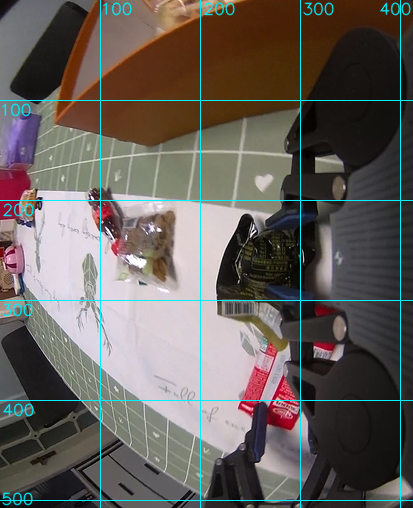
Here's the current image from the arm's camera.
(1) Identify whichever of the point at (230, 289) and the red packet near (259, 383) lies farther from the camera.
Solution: red packet near (259, 383)
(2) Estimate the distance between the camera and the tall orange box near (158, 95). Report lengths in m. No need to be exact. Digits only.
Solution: 0.13
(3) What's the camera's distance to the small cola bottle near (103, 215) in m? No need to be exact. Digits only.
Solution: 0.25
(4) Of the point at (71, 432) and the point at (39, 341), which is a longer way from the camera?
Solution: point at (71, 432)
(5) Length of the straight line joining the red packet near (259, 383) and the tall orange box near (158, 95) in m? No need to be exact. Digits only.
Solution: 0.25
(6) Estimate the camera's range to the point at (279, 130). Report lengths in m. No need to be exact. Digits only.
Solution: 0.17
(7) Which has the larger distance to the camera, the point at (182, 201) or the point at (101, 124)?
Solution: point at (182, 201)
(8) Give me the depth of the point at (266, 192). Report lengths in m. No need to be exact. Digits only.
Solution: 0.18
